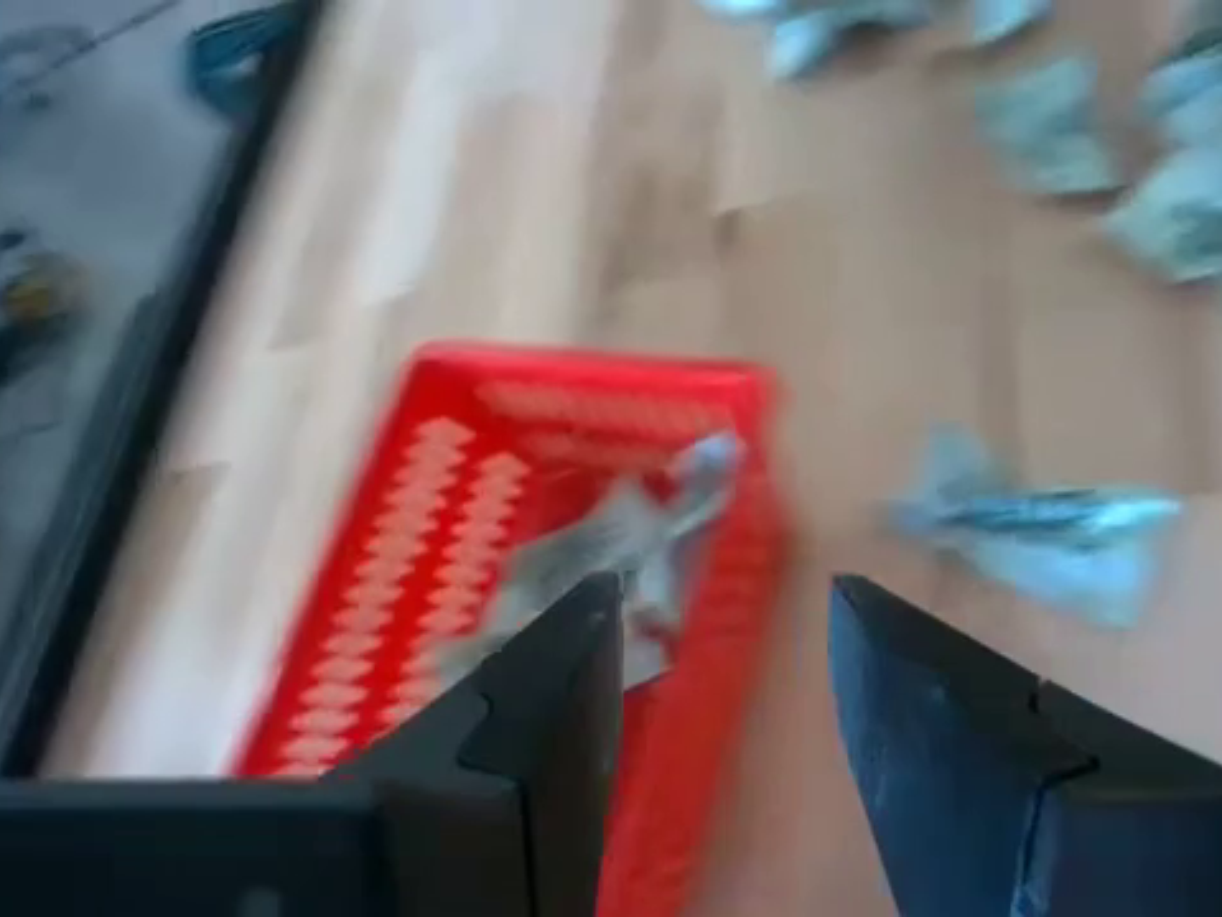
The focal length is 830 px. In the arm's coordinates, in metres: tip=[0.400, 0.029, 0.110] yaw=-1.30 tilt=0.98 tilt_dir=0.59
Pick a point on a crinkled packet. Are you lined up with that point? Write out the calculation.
Crinkled packet: pixel (1065, 543)
Going straight down, the gripper lands at: (886, 761)
Gap right in the image ≈ 0.048 m
Gap up in the image ≈ 0.040 m
Image right, in the arm's axes = (cos(yaw), sin(yaw)) = (cos(-1.30), sin(-1.30)) = (0.267, -0.964)
Image up, in the arm's axes = (-sin(yaw), cos(yaw)) = (0.964, 0.267)
Move = gap right × image right + gap up × image up = 0.048 × (0.267, -0.964) + 0.040 × (0.964, 0.267) = (0.051, -0.036) m
Goal = tip + move = (0.400, 0.029) + (0.051, -0.036) = (0.451, -0.007) m
Distance to move = √(0.051² + (-0.036)²) = 0.062 m
Lined up (within 0.02 m)? 0.062 ≥ 0.02, so no
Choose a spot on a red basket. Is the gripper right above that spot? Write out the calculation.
Red basket: pixel (518, 424)
Going straight down, the gripper lands at: (886, 761)
Gap right in the image ≈ -0.084 m
Gap up in the image ≈ 0.096 m
Image right, in the arm's axes = (cos(yaw), sin(yaw)) = (cos(-1.30), sin(-1.30)) = (0.267, -0.964)
Image up, in the arm's axes = (-sin(yaw), cos(yaw)) = (0.964, 0.267)
Move = gap right × image right + gap up × image up = -0.084 × (0.267, -0.964) + 0.096 × (0.964, 0.267) = (0.070, 0.107) m
Goal = tip + move = (0.400, 0.029) + (0.070, 0.107) = (0.470, 0.136) m
Distance to move = √(0.070² + 0.107²) = 0.128 m
Lined up (within 0.02 m)? 0.128 ≥ 0.02, so no
